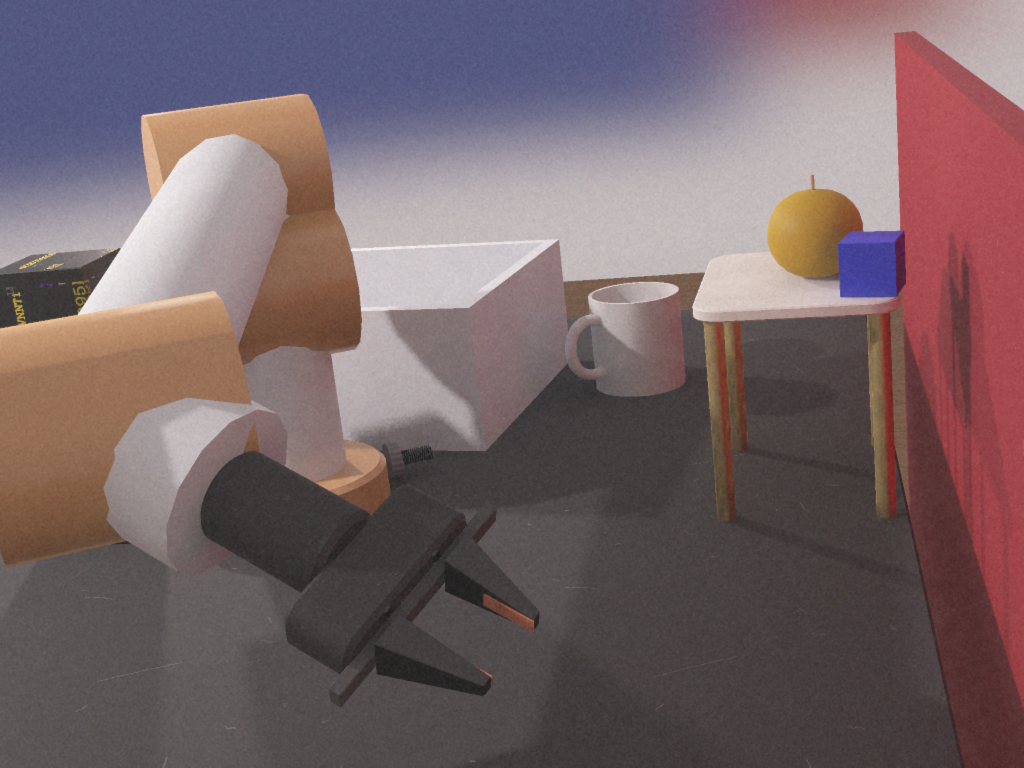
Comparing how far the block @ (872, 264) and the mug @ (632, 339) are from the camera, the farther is the mug.
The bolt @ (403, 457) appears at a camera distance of 44 inches.
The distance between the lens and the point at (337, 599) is 23 inches.
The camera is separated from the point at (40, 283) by 39 inches.
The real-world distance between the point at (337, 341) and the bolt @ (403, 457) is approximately 6 inches.
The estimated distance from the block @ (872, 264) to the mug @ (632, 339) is 14 inches.
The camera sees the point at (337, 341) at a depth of 40 inches.
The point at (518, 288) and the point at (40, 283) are 16 inches apart.
